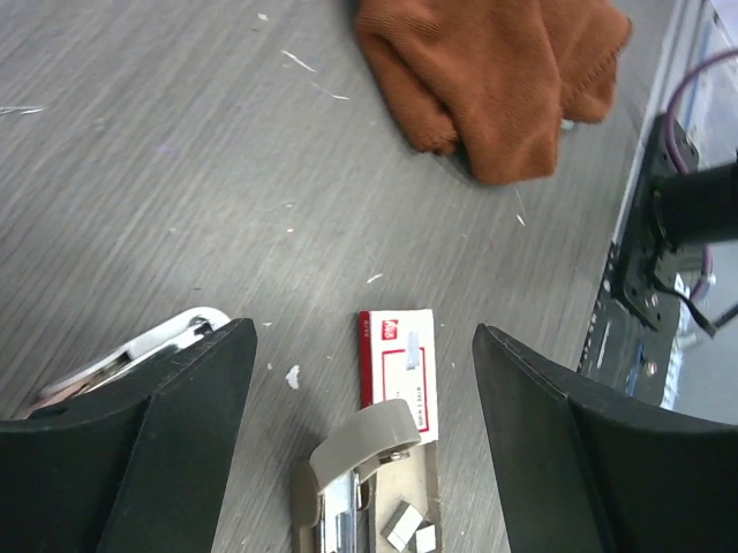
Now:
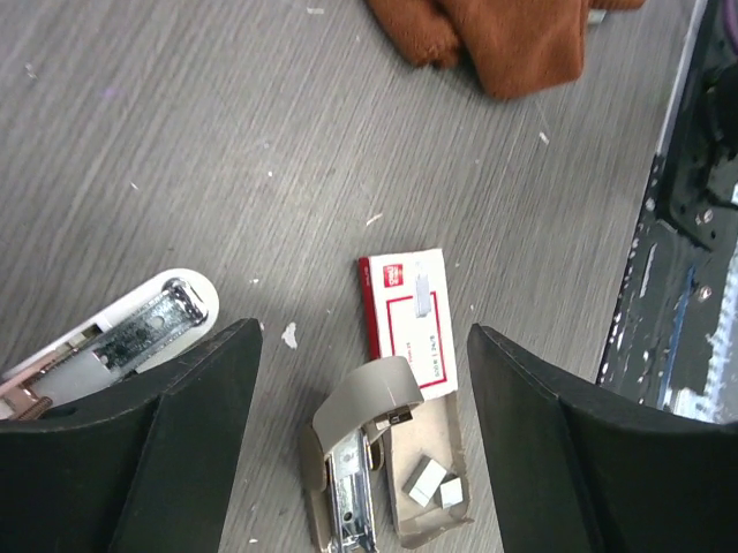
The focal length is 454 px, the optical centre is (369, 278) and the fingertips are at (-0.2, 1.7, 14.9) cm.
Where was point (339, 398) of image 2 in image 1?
[340, 434]
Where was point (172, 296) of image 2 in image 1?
[195, 333]
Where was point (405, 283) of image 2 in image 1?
[399, 338]
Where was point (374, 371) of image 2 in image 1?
[378, 409]
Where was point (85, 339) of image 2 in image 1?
[116, 365]
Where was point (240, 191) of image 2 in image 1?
[263, 243]
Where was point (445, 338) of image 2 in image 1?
[430, 390]
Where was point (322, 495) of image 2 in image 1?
[310, 532]
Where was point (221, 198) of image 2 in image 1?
[246, 248]
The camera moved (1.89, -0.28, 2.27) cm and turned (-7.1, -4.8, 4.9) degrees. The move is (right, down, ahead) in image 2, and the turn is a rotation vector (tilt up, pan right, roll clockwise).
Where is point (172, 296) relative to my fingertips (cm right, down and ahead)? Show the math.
In image 1: (195, 333)
Lens distortion: small
Corrected for the turn = (195, 333) rotated by (7.1, 4.8, -4.9) degrees = (241, 288)
Parallax in x = 241 − 172 = 69 px
Pixels from centre = 241 − 369 = -128 px
Depth = (focal length × move right − pixels from centre × move ahead) ÷ parallax = (454 × 1.89 − (-128) × 2.27) ÷ 69 = (858.06 − (-290.56)) ÷ 69 = 1148.62 ÷ 69 = 16.6 cm
Right of the camera = (x − centre x) × depth ÷ focal length = (172 − 369) × 16.6 ÷ 454 = -7.2 cm
Down from the camera = (y − centre y) × depth ÷ focal length = (296 − 278) × 16.6 ÷ 454 = 0.7 cm
From the fingertips = (right, down, depth) − fingertips = (-7.2, 0.7, 16.6) − (-0.2, 1.7, 14.9) = (-7.0, -1.0, 1.7) cm
Between the fingers? no
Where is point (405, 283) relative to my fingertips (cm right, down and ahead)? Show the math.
In image 1: (399, 338)
Lens distortion: small
Corrected for the turn = (399, 338) rotated by (7.1, 4.8, -4.9) degrees = (440, 277)
Parallax in x = 440 − 405 = 35 px
Pixels from centre = 440 − 369 = 71 px
Depth = (focal length × move right − pixels from centre × move ahead) ÷ parallax = (454 × 1.89 − 71 × 2.27) ÷ 35 = (858.06 − 161.17) ÷ 35 = 696.89 ÷ 35 = 19.9 cm
Right of the camera = (x − centre x) × depth ÷ focal length = (405 − 369) × 19.9 ÷ 454 = 1.6 cm
Down from the camera = (y − centre y) × depth ÷ focal length = (283 − 278) × 19.9 ÷ 454 = 0.2 cm
From the fingertips = (right, down, depth) − fingertips = (1.6, 0.2, 19.9) − (-0.2, 1.7, 14.9) = (1.8, -1.5, 5.0) cm
Between the fingers? no
